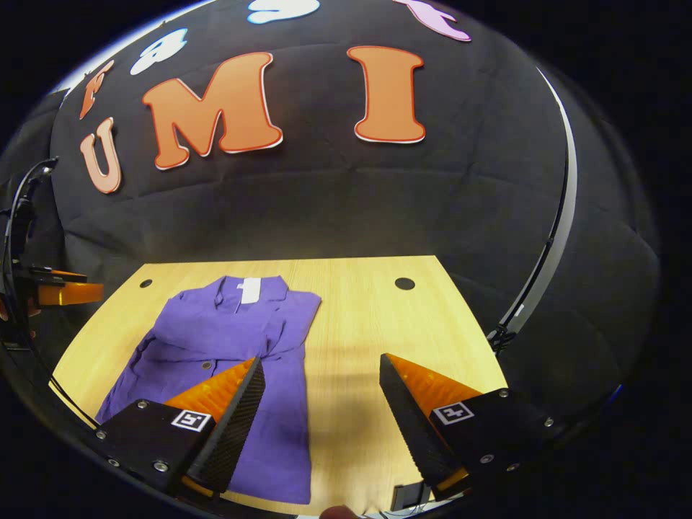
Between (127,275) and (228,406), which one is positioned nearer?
(228,406)

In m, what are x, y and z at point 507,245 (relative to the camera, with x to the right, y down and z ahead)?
(0.513, -0.054, 0.600)

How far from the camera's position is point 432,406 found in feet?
0.264

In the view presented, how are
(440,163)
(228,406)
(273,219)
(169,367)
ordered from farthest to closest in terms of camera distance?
(273,219)
(440,163)
(169,367)
(228,406)

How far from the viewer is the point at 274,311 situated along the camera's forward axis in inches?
19.19

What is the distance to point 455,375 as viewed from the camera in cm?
33.3

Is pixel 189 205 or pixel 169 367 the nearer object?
pixel 169 367

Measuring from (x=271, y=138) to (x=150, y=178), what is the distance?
1.224ft

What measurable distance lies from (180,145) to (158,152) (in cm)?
7.6

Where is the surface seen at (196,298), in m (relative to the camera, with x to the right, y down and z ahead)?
(-0.383, 0.112, 0.504)

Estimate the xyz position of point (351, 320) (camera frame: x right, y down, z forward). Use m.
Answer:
(0.014, 0.145, 0.476)

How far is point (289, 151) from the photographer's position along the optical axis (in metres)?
0.449

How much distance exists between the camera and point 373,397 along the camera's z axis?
30.2cm

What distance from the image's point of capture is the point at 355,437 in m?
0.234

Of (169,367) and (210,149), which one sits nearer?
(169,367)

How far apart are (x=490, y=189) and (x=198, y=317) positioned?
2.707 ft

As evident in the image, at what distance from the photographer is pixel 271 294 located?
1.764 ft

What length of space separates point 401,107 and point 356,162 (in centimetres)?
18.6

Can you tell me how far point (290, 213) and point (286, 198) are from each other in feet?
0.157

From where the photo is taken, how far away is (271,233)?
0.617 meters

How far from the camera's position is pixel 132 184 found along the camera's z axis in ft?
1.407

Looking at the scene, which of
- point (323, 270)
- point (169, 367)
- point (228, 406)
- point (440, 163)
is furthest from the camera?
point (323, 270)

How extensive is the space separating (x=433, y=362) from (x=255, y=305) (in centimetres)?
40.8
